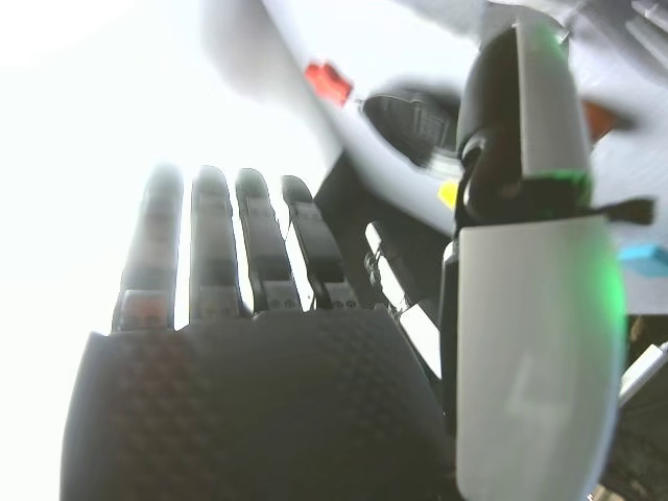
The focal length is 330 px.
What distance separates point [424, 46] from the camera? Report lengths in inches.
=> The depth is 10.9 in.
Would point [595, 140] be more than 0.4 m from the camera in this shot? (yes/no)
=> no
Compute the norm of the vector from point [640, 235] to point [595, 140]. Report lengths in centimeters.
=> Straight line: 17.1 cm.
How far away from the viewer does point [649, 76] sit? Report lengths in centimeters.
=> Depth: 18.4 cm.
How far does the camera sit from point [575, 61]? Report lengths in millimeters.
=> It's about 206 mm away.
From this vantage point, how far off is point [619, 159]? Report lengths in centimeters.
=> It's roughly 25.6 cm from the lens.
